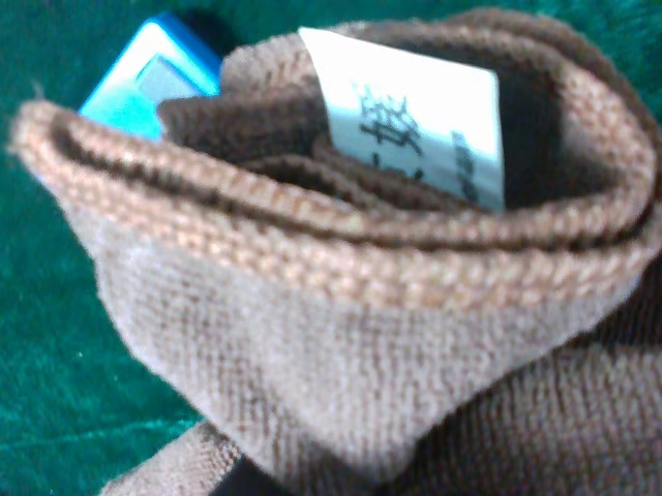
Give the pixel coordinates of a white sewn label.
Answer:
(414, 115)

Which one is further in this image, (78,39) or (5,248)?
(5,248)

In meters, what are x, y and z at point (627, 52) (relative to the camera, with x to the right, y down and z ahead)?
(0.114, -0.076, 0.246)

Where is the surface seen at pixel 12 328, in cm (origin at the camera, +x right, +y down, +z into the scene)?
(-20.7, 5.1, 41.2)

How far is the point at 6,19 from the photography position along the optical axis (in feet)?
1.028

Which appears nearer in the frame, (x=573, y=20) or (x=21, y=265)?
(x=573, y=20)

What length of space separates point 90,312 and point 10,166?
97 millimetres

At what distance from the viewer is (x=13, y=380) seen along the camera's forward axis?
0.435 meters

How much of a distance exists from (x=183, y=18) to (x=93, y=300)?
18.3 centimetres

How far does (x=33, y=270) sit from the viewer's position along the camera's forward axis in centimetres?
38.5

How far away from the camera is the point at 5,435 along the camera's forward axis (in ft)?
1.523

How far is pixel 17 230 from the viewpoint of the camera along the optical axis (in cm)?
37.4

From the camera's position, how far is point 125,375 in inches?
15.95

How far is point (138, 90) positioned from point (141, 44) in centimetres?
2.0

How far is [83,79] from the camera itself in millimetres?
317

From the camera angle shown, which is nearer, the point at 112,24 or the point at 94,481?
the point at 112,24

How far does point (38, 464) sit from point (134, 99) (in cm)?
32.0

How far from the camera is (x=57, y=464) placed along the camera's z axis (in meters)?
0.463
